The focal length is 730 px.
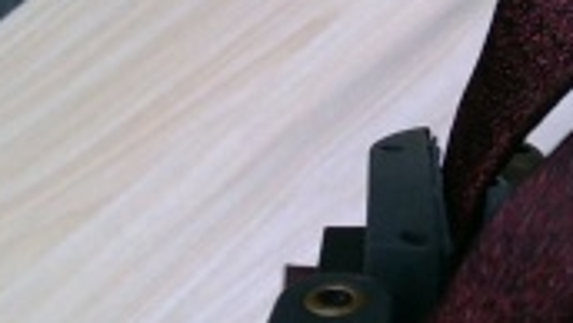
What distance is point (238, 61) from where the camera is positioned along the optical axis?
317 millimetres

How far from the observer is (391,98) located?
28.6cm

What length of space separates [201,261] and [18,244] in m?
0.085

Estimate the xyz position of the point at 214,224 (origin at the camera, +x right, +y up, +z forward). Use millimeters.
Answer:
(-27, -25, 294)

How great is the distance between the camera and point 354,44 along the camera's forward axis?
30.0 cm

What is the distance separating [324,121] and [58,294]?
12.9 centimetres

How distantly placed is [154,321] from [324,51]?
12.7 centimetres

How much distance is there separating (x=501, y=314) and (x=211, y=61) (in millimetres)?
262

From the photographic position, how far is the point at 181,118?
0.317m

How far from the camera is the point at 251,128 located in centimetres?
30.3

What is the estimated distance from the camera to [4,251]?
324 mm

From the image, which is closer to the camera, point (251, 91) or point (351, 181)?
point (351, 181)

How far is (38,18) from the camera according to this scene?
364 millimetres

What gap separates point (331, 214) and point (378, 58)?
0.222 feet

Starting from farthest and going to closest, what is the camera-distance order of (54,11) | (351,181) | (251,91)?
1. (54,11)
2. (251,91)
3. (351,181)

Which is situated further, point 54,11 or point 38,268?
point 54,11

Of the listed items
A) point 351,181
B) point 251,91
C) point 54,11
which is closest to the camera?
point 351,181

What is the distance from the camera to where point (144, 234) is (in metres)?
0.303

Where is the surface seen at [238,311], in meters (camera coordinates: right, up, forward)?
(-0.017, -0.057, 0.277)

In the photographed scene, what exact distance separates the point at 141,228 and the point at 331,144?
8.5cm

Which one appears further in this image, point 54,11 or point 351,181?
point 54,11

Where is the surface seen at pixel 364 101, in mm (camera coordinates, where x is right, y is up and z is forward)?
(32, 24, 290)

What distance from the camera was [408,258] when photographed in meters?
0.085
